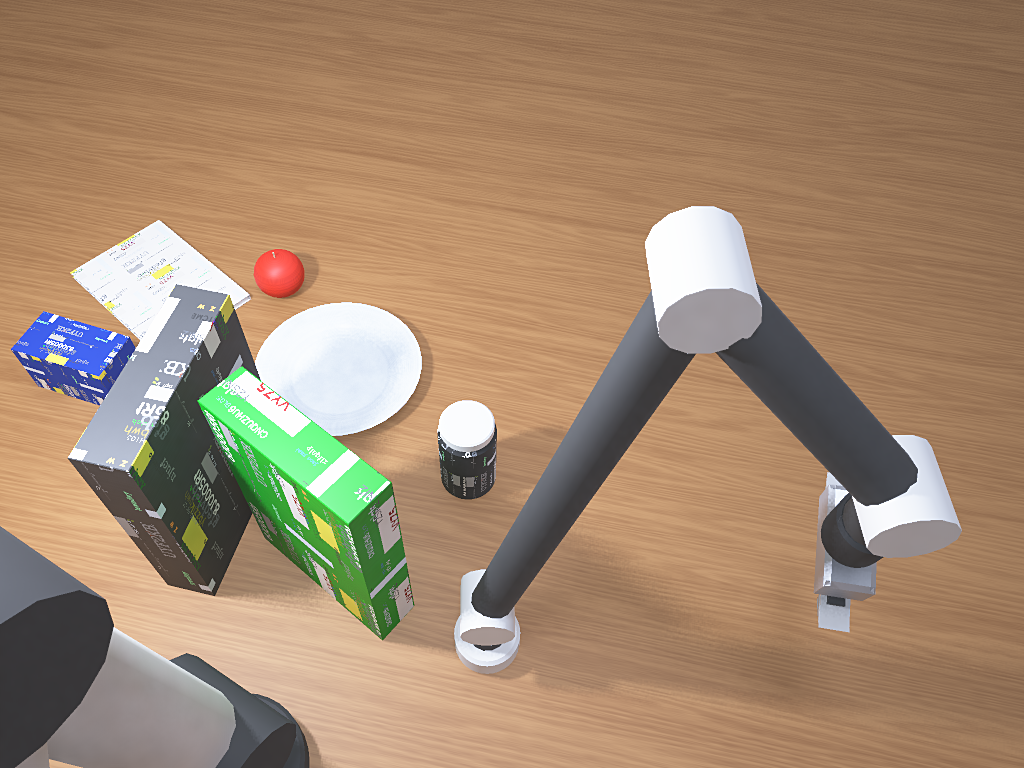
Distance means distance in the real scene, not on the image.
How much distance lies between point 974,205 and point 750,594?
32.64 inches

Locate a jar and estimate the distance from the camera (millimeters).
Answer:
(467, 449), 947 millimeters

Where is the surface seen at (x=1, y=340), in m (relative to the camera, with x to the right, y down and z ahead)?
(-0.710, -0.061, 1.170)

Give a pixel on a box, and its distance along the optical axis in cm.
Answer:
(73,356), 105.5 cm

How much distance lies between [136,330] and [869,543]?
100.5 cm

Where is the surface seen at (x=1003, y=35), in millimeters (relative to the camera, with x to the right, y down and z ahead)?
(982, -697, 1680)

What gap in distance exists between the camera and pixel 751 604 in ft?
3.205

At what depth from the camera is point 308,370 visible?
114.9cm

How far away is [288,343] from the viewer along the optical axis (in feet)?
3.817

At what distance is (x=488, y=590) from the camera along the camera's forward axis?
30.95 inches

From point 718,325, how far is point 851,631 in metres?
0.664

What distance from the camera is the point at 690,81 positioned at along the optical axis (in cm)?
156.3

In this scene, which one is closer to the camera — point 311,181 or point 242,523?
point 242,523

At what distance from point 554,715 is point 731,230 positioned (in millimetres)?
629

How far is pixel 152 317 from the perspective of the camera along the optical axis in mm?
1187

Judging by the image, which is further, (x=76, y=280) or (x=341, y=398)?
(x=76, y=280)

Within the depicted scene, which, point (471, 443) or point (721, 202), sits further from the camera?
point (721, 202)

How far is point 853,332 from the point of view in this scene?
122.0 cm

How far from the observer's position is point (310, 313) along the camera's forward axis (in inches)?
46.62
